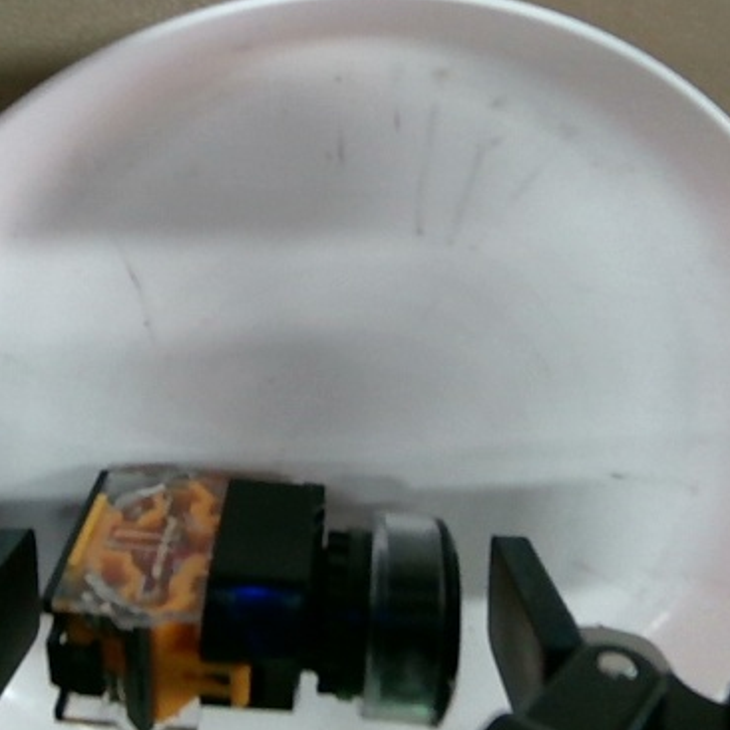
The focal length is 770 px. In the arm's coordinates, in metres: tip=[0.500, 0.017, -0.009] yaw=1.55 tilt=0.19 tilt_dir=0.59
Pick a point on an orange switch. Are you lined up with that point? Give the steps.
Orange switch: at (249, 599)
Spot straight below the gripper: (270, 553)
Gap right in the image ≈ -0.004 m
Gap up in the image ≈ 0.019 m (measured parallel to the ground, though from here the point appears below the landing spot)
Image right, in the arm's axes = (cos(yaw), sin(yaw)) = (cos(1.55), sin(1.55)) = (0.021, 1.000)
Image up, in the arm's axes = (-sin(yaw), cos(yaw)) = (-1.000, 0.021)
Move = gap right · image right + gap up · image up = -0.004 · (0.021, 1.000) + 0.019 · (-1.000, 0.021) = (-0.019, -0.004) m
Goal = tip + move = (0.500, 0.017) + (-0.019, -0.004) = (0.481, 0.013) m
Length of the move = √((-0.019)² + (-0.004)²) = 0.019 m
Lined up (within 0.02 m)? 0.019 < 0.02, so yes
